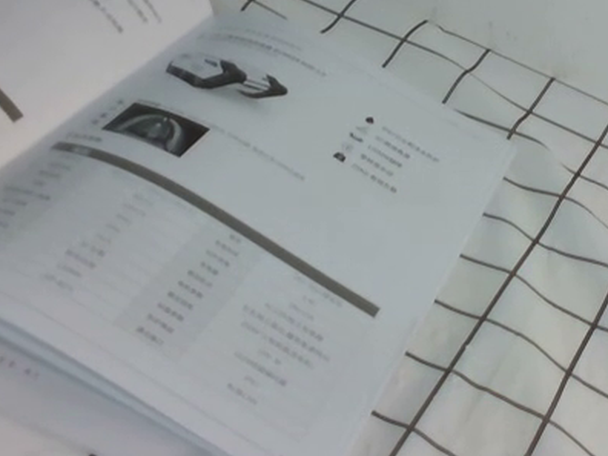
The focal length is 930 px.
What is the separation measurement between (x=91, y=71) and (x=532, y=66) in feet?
0.915

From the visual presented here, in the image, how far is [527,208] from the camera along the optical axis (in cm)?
49.7

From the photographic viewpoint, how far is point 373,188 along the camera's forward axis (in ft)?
1.572

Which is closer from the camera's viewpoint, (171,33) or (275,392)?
(275,392)

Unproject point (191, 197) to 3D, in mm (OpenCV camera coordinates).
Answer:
(-52, -14, 437)

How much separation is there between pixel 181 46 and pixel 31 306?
21.8 centimetres

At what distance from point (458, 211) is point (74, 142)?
0.636 ft

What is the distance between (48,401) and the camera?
1.181 ft

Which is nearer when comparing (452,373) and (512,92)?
(452,373)

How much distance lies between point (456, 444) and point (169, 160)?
191 millimetres

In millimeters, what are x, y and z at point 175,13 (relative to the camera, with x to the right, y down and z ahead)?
(-73, -123, 551)

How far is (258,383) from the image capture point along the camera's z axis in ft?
1.237

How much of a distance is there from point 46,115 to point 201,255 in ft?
0.380

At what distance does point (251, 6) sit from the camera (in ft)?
1.935

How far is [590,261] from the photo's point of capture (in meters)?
0.474

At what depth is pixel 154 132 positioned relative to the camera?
467 millimetres

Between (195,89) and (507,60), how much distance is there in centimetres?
21.4

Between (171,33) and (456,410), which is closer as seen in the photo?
(456,410)

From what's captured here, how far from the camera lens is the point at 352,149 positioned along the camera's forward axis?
0.496 metres

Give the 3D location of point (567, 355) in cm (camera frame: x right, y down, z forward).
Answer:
(12.2, 5.9, 42.4)

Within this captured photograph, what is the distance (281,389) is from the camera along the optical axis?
37.8 centimetres
